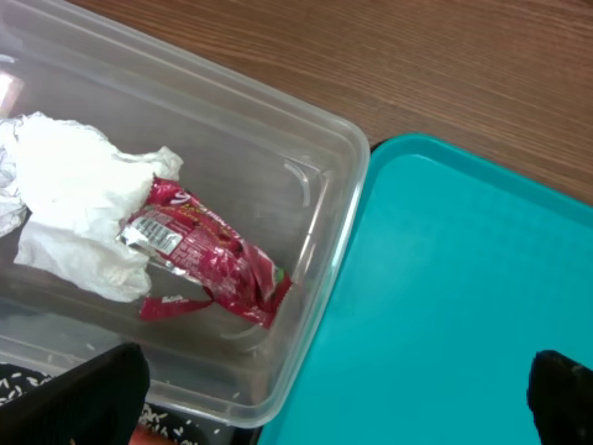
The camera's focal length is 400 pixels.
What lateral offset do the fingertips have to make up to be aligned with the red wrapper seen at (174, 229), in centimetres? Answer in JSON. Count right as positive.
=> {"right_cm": -10.3}
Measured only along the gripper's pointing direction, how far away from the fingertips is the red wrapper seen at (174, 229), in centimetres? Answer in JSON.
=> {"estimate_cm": 15.2}
